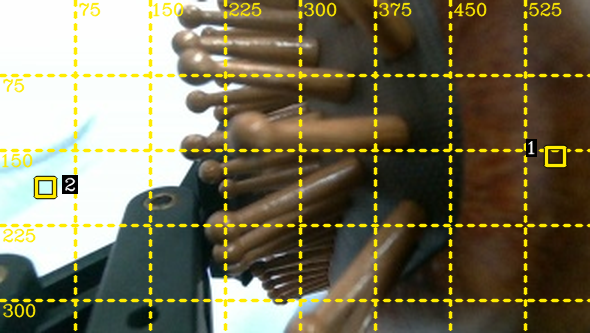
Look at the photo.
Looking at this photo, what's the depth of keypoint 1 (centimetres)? around 4.1 cm
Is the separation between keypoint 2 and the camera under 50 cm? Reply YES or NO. YES
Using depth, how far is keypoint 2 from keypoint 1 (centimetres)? around 25.5 cm
